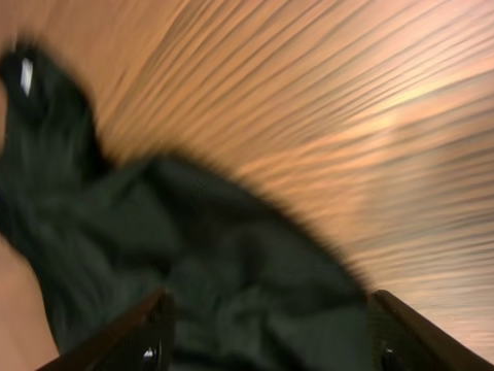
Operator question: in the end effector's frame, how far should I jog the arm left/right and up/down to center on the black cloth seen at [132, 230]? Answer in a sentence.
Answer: Shift 149 mm to the left and 123 mm down.
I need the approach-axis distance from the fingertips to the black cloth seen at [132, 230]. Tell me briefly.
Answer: 232 mm in the pointing direction.
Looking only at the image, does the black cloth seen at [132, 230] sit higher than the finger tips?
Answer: Yes.
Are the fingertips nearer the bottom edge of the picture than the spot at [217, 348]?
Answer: No.
